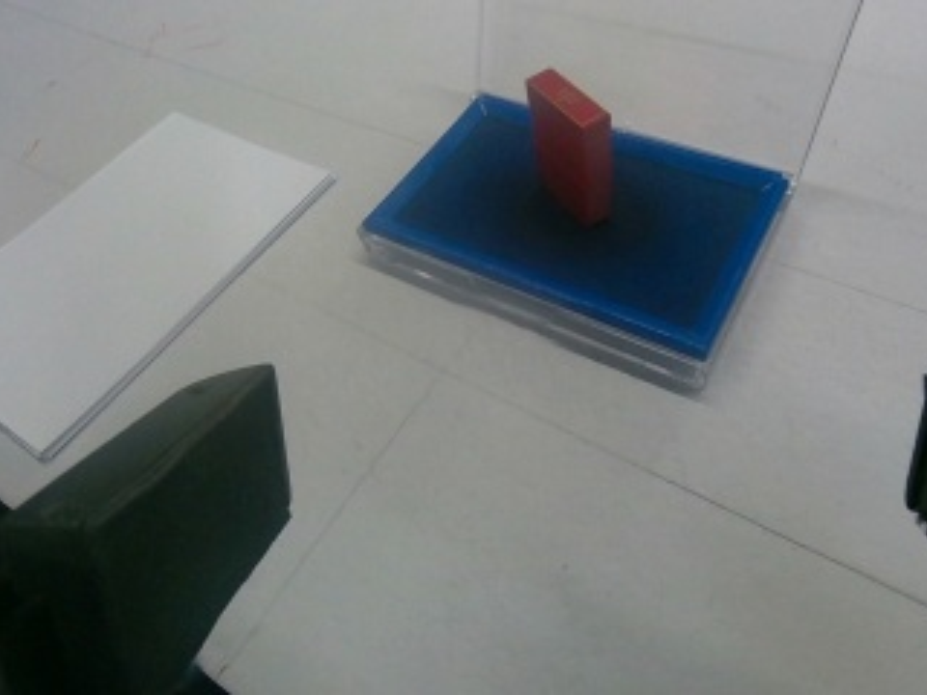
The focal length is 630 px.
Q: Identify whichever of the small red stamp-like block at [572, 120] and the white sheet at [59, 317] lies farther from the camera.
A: The white sheet is the farther one.
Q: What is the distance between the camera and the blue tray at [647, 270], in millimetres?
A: It's roughly 205 mm from the lens.
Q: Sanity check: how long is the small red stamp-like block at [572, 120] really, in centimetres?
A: It measures roughly 4.6 cm.
